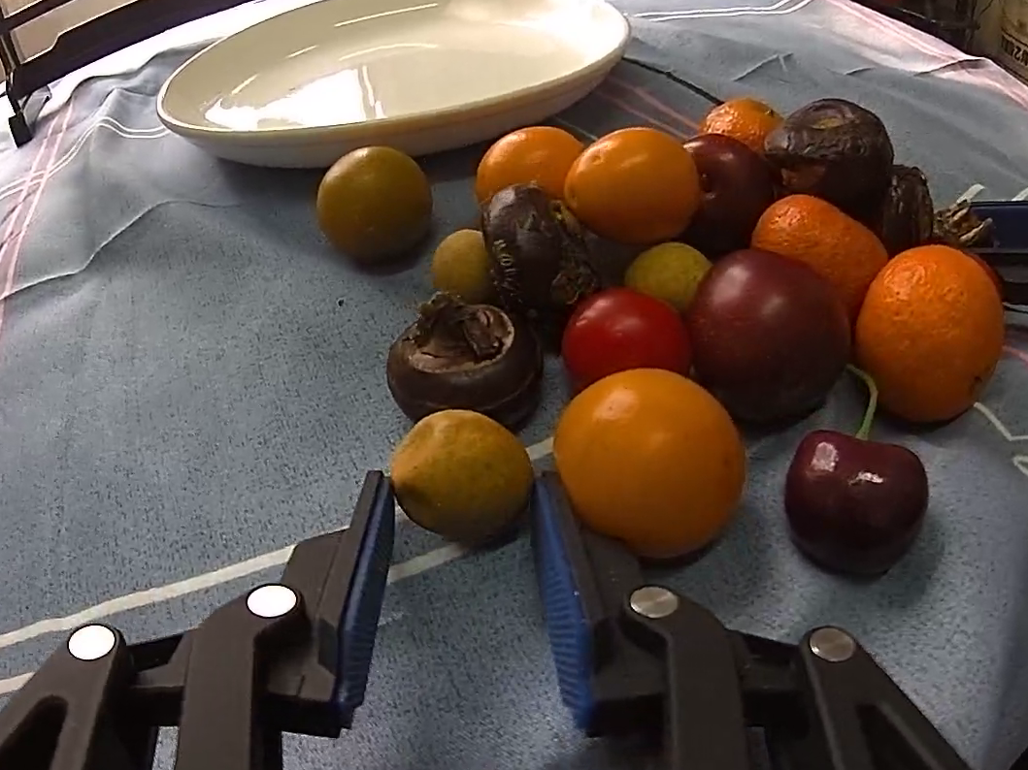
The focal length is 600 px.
To land on the cherry, should the red tomato at 626,337 move up or down on screen?
Answer: down
The cherry is where the red tomato at 626,337 needs to go. Does it have to move closer to the camera or farther from the camera?
Answer: closer
Picture-wise, does getting the small yellow-green fruit at 461,475 to the dark plum require moving it down or up?
Answer: up
which direction does the empty white plate at 401,71 need to be dragged to reach the red tomato at 626,337, right or left?
Answer: right
